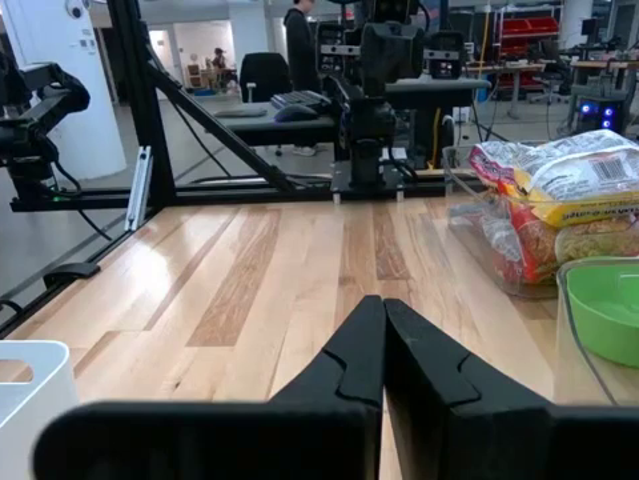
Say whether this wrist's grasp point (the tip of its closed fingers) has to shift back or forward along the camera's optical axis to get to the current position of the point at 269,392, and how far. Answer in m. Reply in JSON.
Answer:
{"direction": "forward", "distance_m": 0.226}

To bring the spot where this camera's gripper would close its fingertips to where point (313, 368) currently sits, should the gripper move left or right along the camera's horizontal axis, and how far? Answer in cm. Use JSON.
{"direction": "left", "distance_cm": 1.8}

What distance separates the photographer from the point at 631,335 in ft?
0.99

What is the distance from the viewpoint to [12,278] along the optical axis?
2591mm

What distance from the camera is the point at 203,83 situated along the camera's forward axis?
4.67 meters

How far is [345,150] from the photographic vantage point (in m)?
0.74

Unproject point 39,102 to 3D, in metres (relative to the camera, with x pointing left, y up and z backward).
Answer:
(0.564, 0.278, -0.905)

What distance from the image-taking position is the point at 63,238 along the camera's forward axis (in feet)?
10.37

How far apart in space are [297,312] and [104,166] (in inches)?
153.89

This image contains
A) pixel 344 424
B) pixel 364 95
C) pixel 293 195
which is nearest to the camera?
pixel 344 424

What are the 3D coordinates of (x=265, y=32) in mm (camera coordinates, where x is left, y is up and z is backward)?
(548, 2134, -4505)

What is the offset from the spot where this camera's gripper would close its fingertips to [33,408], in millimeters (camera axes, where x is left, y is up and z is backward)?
(164, -67, -121)

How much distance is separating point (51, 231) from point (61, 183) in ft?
9.31

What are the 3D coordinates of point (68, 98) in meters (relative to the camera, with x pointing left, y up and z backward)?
(0.532, 0.301, -0.950)

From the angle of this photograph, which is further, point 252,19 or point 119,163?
point 252,19

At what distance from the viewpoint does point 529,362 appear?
0.34 metres

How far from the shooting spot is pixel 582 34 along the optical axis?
4487 mm

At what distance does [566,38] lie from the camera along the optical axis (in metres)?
4.58

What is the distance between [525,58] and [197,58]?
3.56 m

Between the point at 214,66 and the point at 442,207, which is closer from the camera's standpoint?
the point at 442,207

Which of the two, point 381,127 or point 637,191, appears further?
point 381,127

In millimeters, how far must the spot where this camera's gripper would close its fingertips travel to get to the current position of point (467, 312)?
333

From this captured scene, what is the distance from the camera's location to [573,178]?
386mm

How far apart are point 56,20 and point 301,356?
416.3 cm

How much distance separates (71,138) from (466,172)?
382.8 cm

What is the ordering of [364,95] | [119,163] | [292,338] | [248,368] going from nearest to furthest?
[248,368] < [292,338] < [364,95] < [119,163]

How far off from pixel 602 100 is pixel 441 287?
5238 millimetres
